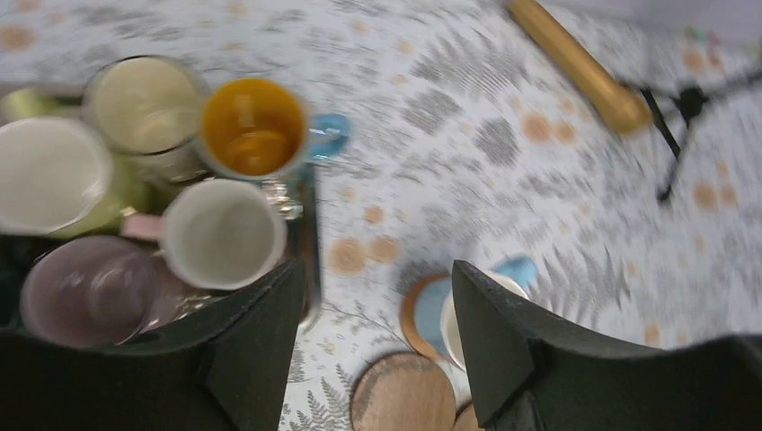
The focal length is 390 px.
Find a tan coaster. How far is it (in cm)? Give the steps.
Location: (403, 397)
Edges: (354, 391), (453, 391)
Size in pixels = 453 - 354 = 99 px
Physical size ≈ 10.3 cm
Depth = focal length · physical size / size in pixels = 390 · 10.3 / 99 = 40.6 cm
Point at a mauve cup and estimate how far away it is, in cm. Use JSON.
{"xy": [91, 292], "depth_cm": 34.4}
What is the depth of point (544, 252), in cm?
46.1
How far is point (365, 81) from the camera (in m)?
0.448
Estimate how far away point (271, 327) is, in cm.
10.3
